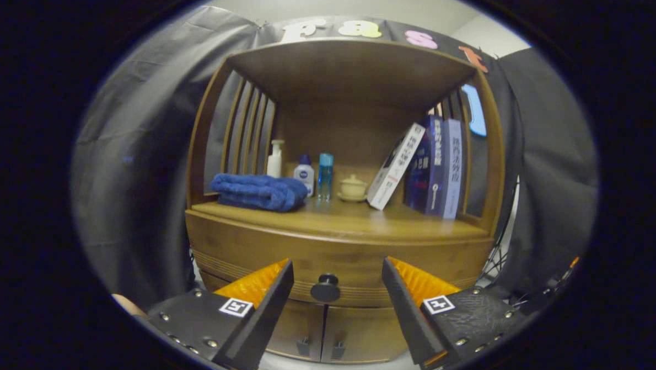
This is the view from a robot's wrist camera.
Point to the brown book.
not in frame
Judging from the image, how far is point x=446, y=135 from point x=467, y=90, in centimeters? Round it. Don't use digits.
fifteen centimetres
